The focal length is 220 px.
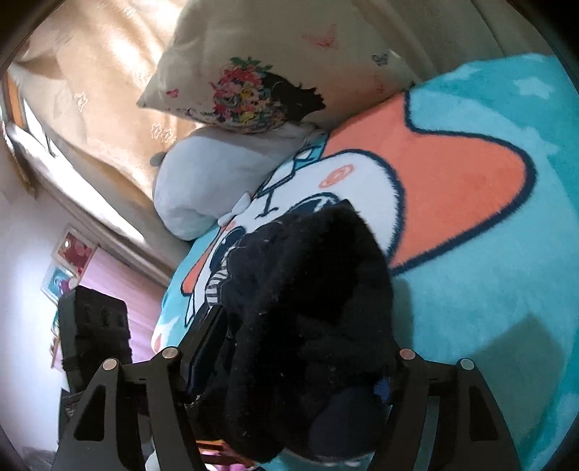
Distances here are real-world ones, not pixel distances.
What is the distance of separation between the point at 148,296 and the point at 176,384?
6.316 ft

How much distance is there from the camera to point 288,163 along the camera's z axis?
13.46 inches

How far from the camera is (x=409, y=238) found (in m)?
0.119

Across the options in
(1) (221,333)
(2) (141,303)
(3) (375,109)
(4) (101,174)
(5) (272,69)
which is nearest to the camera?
(1) (221,333)

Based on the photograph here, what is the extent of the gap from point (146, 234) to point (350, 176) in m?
0.576

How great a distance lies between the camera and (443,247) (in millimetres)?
97

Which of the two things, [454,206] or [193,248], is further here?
[193,248]

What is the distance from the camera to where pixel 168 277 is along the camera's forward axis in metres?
1.390

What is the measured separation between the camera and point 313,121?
294 mm

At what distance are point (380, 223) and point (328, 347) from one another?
100 millimetres

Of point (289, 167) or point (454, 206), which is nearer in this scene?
point (454, 206)

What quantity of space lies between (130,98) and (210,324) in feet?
1.776

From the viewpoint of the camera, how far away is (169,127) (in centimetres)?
47.4

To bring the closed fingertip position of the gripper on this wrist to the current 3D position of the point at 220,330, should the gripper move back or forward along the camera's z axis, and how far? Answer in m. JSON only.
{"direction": "back", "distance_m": 0.033}

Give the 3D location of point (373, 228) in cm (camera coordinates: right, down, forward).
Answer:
(6.1, -1.5, 14.6)

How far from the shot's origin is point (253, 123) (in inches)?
11.99

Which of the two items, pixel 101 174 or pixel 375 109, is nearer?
pixel 375 109

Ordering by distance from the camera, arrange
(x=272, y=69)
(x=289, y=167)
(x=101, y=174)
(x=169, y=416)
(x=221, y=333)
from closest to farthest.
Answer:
(x=169, y=416), (x=221, y=333), (x=272, y=69), (x=289, y=167), (x=101, y=174)

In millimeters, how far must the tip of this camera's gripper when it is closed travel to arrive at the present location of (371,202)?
103

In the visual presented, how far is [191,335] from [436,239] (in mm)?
133

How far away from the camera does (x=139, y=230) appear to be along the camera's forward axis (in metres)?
0.541

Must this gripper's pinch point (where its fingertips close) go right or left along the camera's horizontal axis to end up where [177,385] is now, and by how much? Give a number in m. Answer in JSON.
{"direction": "left", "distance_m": 0.039}

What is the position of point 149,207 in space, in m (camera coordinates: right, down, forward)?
(-0.402, -0.125, 0.560)

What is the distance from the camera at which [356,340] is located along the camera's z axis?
3.02 inches

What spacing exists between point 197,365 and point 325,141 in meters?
0.305

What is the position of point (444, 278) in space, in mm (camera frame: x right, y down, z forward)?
(78, 14, 89)

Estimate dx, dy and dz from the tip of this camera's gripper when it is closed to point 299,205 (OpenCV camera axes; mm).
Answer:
(14, -85, 114)
